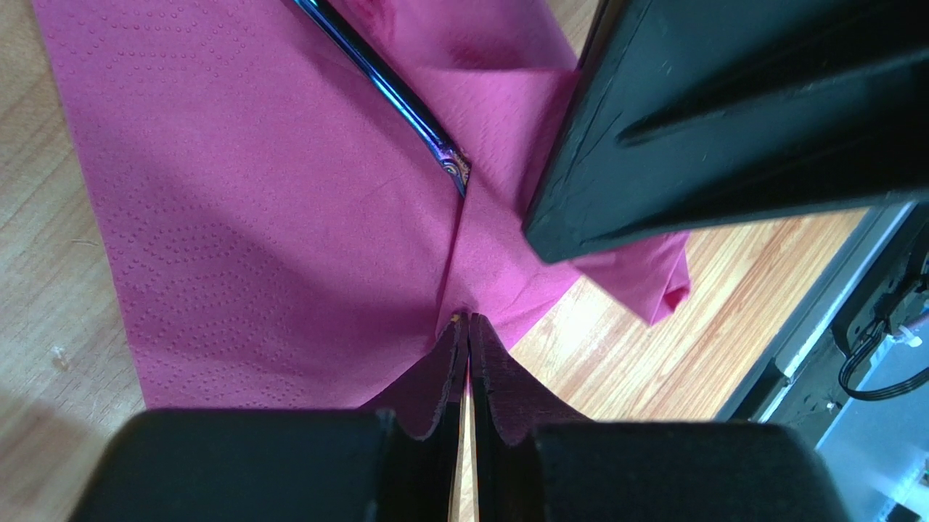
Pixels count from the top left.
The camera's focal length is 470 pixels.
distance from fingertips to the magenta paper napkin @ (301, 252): 5.6 cm
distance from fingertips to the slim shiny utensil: 9.1 cm
